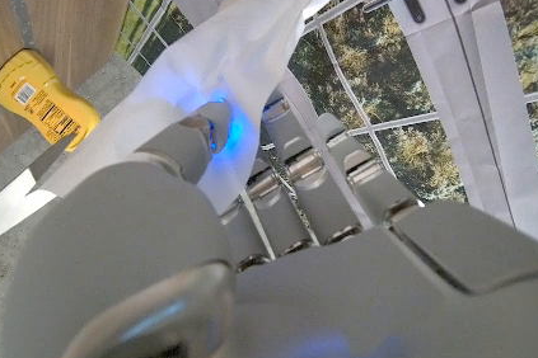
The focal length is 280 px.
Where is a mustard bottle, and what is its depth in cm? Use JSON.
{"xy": [41, 98], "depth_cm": 46.3}
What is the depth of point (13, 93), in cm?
45.3
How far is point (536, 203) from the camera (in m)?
0.419
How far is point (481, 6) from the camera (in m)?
0.318
